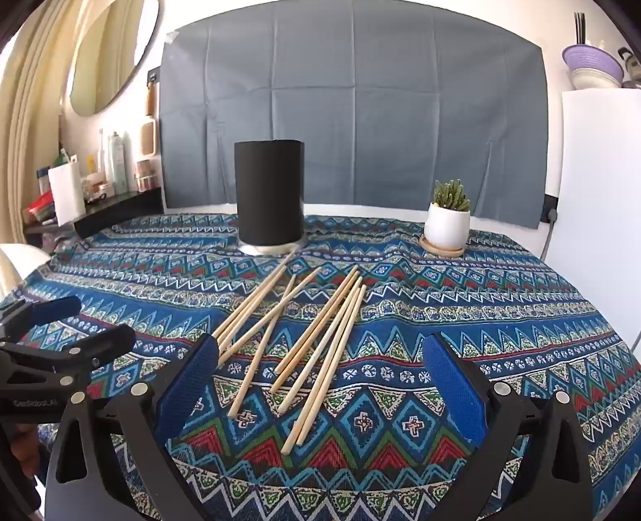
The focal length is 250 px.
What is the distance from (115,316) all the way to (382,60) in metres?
0.718

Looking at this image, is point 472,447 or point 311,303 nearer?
point 472,447

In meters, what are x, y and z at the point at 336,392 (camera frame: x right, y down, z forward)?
(0.011, 0.088, 0.155)

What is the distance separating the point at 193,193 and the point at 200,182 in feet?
0.142

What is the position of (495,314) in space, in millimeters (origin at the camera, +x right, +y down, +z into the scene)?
(197, 59, 232)

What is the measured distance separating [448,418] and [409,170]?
568 mm

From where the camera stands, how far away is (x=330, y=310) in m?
0.241

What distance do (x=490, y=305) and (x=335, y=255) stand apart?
0.222 meters

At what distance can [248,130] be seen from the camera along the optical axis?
0.579 meters

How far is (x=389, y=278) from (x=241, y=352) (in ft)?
0.593

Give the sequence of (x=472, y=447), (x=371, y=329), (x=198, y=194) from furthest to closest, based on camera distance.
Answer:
(x=198, y=194) > (x=371, y=329) > (x=472, y=447)

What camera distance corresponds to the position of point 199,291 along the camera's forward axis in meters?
0.271

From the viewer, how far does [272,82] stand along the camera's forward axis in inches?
20.46

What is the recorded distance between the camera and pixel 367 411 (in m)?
0.138

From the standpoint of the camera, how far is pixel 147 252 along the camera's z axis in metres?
0.371

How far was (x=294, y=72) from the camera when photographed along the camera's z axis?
504mm

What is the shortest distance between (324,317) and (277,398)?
97 mm

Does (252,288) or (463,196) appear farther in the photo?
(463,196)

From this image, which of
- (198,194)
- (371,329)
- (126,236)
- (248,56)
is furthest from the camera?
(198,194)

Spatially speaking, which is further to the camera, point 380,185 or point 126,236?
point 380,185

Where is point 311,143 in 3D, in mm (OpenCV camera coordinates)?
(-21, -287, 579)

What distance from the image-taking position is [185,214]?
55.9 centimetres

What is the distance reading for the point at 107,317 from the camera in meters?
0.204
